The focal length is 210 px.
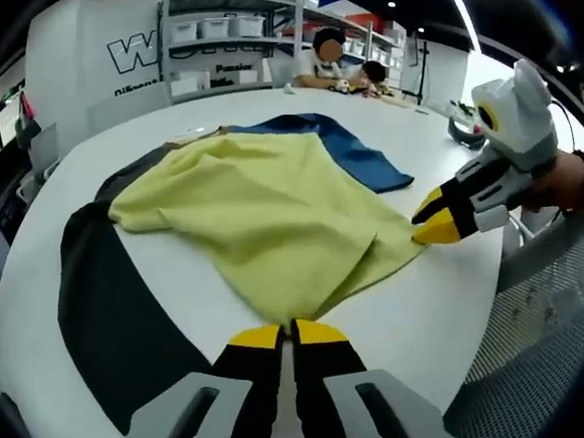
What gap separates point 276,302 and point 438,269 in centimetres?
14.7

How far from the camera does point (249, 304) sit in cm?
13.0

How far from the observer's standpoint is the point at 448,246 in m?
0.179

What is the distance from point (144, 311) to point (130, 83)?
268.3 cm

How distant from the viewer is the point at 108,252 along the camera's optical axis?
14.7cm

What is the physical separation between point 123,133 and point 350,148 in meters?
0.695

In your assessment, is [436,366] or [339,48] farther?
[339,48]

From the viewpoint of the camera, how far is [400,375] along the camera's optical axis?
9.3 cm

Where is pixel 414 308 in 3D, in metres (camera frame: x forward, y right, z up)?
(0.129, 0.092, -0.066)

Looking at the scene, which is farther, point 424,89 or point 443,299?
point 424,89

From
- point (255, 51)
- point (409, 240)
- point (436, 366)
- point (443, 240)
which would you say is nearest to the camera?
point (436, 366)

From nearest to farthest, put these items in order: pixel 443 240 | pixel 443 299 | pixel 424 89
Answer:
pixel 443 299 → pixel 443 240 → pixel 424 89

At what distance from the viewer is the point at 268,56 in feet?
7.799

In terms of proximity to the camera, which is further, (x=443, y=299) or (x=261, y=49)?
(x=261, y=49)

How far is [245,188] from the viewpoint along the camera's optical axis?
0.205 meters

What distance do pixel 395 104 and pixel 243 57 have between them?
226.9cm

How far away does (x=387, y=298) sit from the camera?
13.7 centimetres

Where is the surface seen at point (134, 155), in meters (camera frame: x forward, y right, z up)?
(0.329, -0.316, 0.133)

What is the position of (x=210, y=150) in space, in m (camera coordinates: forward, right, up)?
(0.277, -0.115, 0.099)

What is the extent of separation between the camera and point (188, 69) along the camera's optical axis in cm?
185.4

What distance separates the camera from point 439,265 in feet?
0.524

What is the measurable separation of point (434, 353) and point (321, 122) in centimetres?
39.4

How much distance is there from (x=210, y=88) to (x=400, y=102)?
167.7 cm
